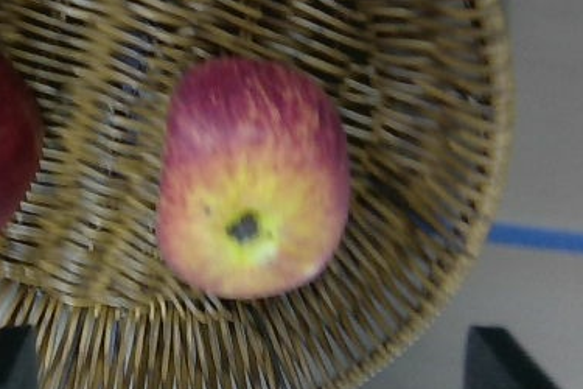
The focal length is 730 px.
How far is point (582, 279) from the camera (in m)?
0.304
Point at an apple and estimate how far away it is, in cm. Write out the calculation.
Position in the image: (254, 189)
Edges: (244, 298), (267, 61)
Size in the image = sqrt((267 - 244)**2 + (298 - 61)**2) = 238 px
Physical size ~ 7.4 cm
Depth = focal length * physical size / size in the image = 730 * 7.4 / 238 = 22.7 cm
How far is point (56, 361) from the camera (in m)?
0.302
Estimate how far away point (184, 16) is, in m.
0.258
